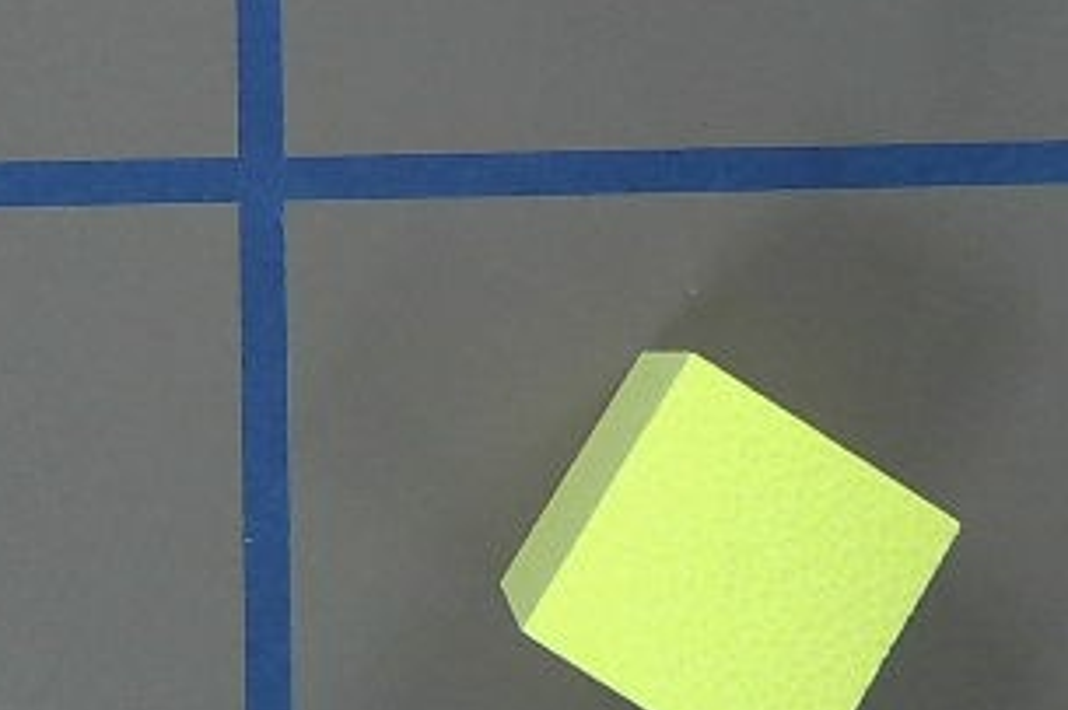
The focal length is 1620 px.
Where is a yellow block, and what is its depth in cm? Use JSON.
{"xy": [716, 561], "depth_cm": 29.9}
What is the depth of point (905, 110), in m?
0.371
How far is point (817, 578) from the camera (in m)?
0.299
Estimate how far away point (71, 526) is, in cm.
35.1
